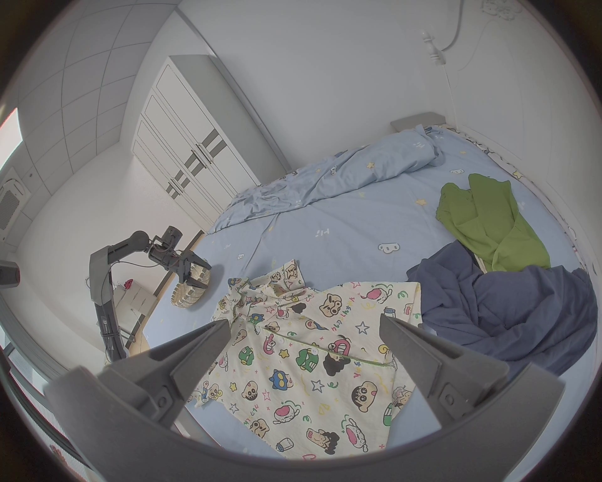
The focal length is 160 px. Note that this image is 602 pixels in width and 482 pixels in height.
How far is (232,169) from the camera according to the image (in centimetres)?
137.6

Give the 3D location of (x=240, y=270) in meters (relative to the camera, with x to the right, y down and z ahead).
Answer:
(-0.243, 0.119, 0.635)

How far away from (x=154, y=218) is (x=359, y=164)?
3504 millimetres

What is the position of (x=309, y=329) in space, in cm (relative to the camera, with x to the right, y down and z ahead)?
(2.0, 18.5, 31.9)

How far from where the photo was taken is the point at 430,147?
0.462 meters

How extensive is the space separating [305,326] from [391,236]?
1.011 feet

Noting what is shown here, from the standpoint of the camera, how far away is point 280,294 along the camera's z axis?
40.5cm

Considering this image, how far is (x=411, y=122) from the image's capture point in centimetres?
88.6

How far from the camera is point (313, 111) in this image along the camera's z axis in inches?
49.28

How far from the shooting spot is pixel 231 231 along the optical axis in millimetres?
1033

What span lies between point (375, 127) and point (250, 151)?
1156mm

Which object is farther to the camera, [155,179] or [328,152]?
[155,179]

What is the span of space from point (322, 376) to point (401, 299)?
0.196 m

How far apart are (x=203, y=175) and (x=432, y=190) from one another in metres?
1.901

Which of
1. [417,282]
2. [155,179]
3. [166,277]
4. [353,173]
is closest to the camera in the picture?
[417,282]

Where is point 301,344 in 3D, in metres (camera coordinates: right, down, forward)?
(0.001, 0.214, 0.306)

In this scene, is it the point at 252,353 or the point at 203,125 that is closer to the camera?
the point at 252,353

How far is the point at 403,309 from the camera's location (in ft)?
0.755

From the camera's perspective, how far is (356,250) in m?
0.424

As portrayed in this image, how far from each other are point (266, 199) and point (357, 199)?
0.548 m

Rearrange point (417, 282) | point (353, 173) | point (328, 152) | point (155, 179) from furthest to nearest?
point (155, 179) → point (328, 152) → point (353, 173) → point (417, 282)

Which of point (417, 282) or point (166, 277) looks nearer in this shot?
point (417, 282)

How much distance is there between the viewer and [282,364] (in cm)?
29.2
